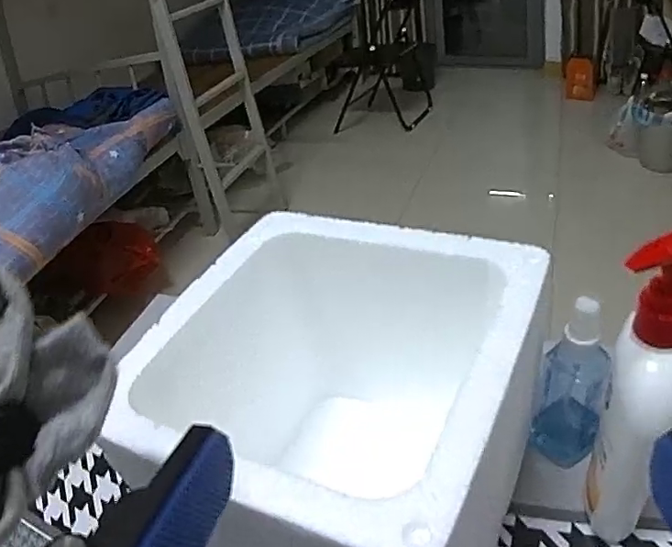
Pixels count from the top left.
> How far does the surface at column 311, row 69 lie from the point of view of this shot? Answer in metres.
3.18 metres
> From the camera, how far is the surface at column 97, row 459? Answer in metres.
0.42 metres
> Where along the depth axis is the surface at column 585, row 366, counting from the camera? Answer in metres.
0.30 metres
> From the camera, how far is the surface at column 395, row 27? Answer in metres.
3.32 metres
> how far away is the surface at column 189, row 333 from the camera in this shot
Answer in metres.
0.28 metres
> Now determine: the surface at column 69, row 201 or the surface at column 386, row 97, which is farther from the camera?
the surface at column 386, row 97
